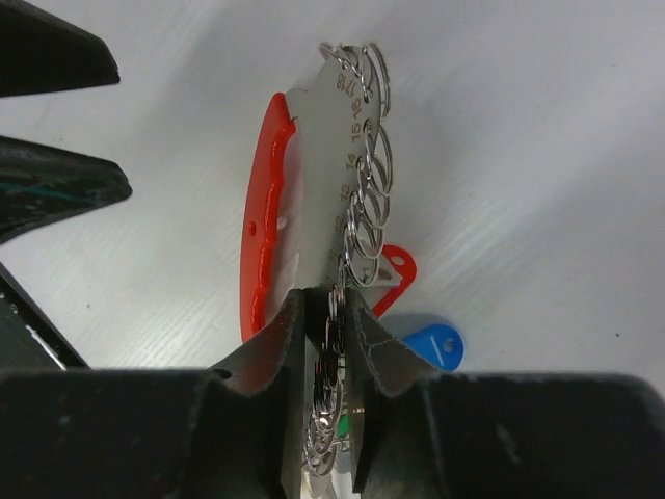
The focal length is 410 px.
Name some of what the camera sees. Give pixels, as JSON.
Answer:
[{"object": "keyring", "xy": [317, 167]}]

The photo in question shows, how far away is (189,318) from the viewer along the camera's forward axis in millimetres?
220

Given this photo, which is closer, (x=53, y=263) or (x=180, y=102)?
(x=180, y=102)

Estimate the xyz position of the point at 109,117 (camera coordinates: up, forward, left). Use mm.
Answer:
(70, 210, 117)

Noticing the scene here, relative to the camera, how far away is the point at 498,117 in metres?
0.157

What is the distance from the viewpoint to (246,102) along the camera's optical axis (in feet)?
0.612

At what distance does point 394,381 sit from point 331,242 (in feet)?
0.230

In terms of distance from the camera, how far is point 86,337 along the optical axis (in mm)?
246

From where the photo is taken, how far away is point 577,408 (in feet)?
0.105

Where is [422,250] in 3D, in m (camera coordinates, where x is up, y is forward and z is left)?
(0.000, 0.176, -0.039)

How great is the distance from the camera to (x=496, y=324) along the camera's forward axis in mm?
172

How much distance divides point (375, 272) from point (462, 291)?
1.98 inches

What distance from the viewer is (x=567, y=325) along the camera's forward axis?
164 millimetres

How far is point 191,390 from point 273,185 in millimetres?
143

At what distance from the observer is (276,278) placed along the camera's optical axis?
18.1 centimetres

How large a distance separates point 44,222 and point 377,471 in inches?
4.02

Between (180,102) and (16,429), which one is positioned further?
(180,102)

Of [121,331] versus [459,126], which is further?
[121,331]
